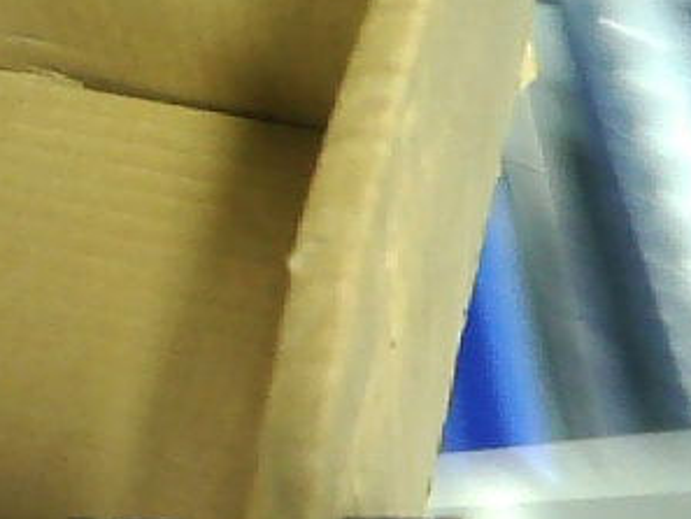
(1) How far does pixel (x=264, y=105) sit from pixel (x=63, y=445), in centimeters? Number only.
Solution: 11.3
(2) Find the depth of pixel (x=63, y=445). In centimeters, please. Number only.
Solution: 29.5
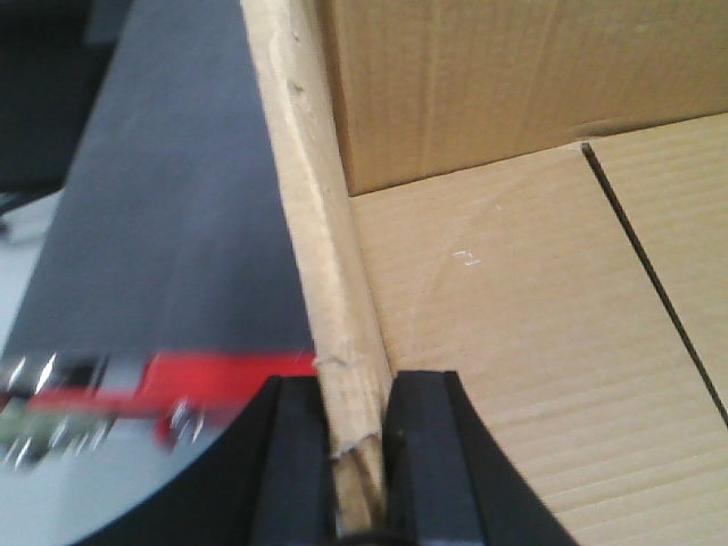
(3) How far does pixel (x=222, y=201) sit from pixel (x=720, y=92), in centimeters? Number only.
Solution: 43.0
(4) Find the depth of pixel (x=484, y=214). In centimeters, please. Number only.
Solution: 32.1
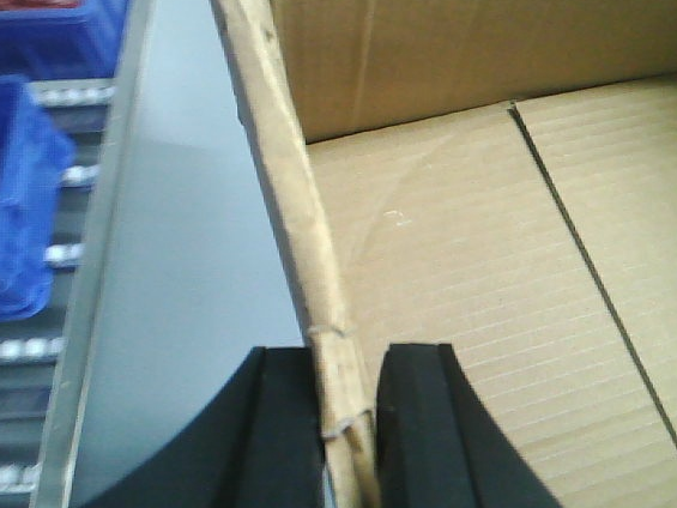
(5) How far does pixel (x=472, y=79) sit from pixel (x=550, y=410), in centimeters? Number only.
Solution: 17.3
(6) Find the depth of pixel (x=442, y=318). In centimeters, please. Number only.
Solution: 29.6
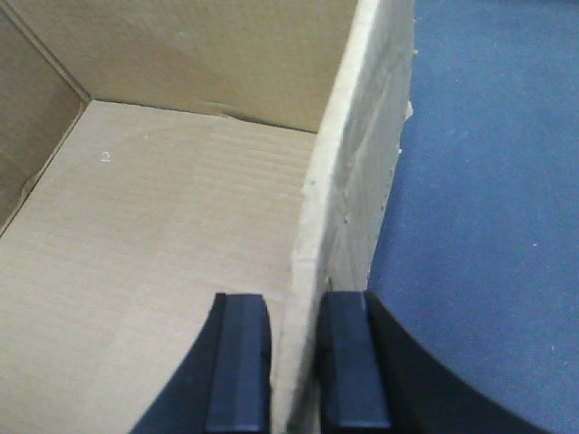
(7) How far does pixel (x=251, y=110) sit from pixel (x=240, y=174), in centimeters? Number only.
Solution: 4.9
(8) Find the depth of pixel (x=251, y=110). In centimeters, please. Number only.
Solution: 33.4
